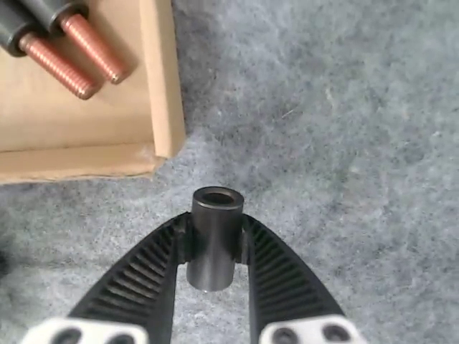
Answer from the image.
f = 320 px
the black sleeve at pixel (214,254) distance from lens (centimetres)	11.8
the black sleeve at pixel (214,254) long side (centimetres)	4.0
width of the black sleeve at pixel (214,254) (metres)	0.018
